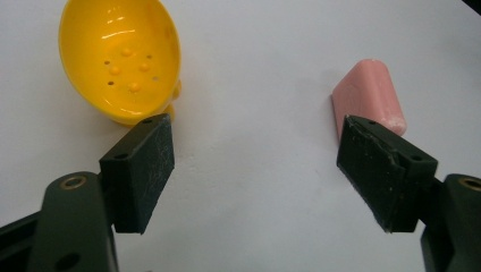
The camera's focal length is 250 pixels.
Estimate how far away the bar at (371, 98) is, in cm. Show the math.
Physical size ≈ 5.6 cm
Edge pixels: (333, 105), (396, 95)
Size in the image = sqrt((396 - 333)^2 + (105 - 95)^2) = 64 px
Distance from the camera = focal length * physical size / size in the image = 250 * 5.6 / 64 = 21.9 cm
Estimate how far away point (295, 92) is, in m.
0.249
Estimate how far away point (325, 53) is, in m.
0.292
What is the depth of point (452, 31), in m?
0.391
